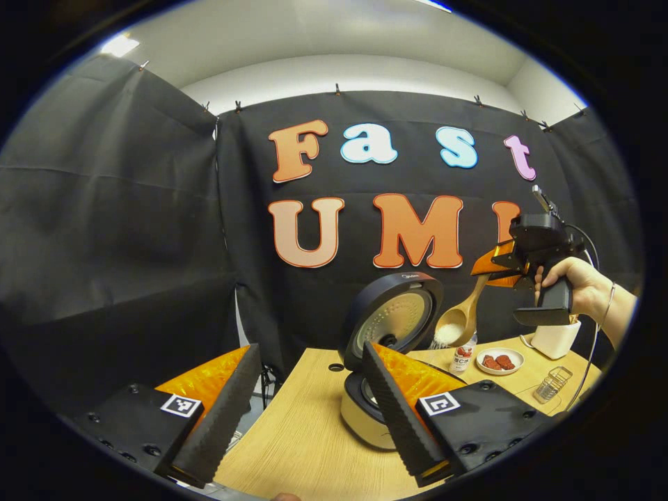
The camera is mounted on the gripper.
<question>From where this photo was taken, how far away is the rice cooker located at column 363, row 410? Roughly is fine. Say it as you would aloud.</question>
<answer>Twelve inches</answer>
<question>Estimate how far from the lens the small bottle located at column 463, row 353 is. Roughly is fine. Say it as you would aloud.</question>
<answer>Twenty-one inches</answer>
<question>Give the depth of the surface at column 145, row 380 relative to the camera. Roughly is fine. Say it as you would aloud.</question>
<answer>Fifteen inches</answer>
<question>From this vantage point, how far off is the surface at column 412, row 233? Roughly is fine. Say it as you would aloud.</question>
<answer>Thirty-one inches</answer>
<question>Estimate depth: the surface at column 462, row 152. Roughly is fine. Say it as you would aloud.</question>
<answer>Thirty inches</answer>
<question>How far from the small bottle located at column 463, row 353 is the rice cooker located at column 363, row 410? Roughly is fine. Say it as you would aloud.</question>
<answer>Seventeen inches</answer>
